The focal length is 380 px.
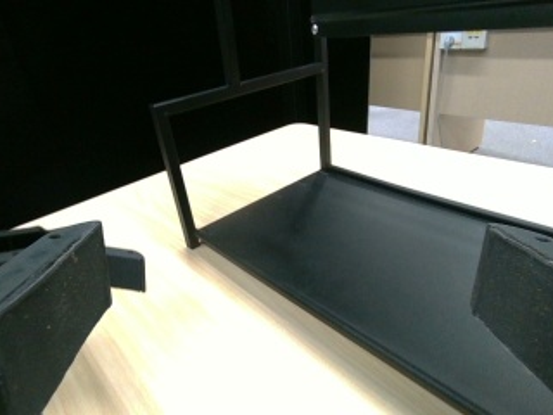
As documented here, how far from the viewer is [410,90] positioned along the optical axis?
1.595 metres

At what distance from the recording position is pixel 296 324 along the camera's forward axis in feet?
0.927

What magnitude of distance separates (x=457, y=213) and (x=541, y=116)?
1294mm

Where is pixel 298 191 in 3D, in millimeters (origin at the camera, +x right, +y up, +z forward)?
(25, 20, 455)

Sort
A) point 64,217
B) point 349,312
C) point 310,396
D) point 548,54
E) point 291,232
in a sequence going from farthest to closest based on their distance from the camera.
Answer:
1. point 548,54
2. point 64,217
3. point 291,232
4. point 349,312
5. point 310,396

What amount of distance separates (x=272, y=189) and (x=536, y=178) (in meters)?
0.305

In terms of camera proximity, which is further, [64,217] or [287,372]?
[64,217]

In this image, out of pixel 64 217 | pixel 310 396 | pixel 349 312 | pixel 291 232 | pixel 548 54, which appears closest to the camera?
pixel 310 396

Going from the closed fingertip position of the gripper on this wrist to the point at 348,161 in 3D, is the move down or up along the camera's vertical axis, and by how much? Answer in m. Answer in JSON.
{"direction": "up", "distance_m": 0.071}

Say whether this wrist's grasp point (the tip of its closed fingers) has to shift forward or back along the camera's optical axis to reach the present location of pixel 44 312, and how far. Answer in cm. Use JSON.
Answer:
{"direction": "back", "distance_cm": 4.9}

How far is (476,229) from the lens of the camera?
35.4cm

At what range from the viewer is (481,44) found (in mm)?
1342

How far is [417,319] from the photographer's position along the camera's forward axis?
26.9 cm

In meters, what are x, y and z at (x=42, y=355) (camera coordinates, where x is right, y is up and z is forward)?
(-0.041, -0.026, 0.064)

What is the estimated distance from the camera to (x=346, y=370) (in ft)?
0.801

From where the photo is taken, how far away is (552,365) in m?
0.075

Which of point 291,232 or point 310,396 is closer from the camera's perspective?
point 310,396

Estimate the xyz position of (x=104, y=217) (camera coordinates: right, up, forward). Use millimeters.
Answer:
(-218, -12, 462)

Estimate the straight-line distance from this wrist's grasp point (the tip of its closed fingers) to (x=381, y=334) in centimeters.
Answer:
17.9

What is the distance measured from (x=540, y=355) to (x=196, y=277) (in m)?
0.294

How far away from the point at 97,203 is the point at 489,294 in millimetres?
509

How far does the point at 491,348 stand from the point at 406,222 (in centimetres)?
14.8

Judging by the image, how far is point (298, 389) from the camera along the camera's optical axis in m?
0.234

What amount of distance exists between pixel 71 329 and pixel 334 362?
8.21 inches

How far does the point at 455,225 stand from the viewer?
36.0cm

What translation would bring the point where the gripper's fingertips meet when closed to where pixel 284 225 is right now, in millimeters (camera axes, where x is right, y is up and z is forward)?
(6, -12, 275)

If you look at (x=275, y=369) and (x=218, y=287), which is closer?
(x=275, y=369)
